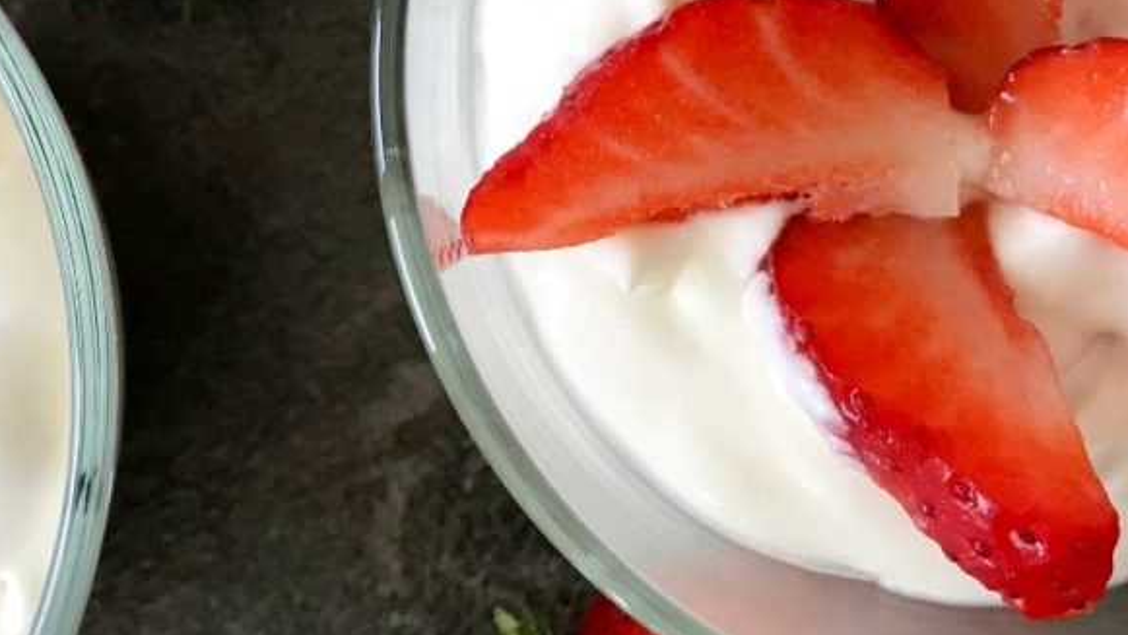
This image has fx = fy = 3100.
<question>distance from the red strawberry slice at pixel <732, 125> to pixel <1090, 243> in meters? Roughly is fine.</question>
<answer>0.03</answer>
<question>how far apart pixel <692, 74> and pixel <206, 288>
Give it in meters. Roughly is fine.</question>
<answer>0.07</answer>
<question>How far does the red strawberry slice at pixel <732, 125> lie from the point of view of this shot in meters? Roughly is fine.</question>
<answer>0.24</answer>
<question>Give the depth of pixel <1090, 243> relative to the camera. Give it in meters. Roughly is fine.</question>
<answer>0.25</answer>
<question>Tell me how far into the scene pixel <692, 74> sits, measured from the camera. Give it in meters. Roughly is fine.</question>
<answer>0.24</answer>
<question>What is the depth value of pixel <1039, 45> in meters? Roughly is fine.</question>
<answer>0.25</answer>
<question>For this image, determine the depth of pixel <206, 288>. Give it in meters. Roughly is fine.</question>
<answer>0.29</answer>
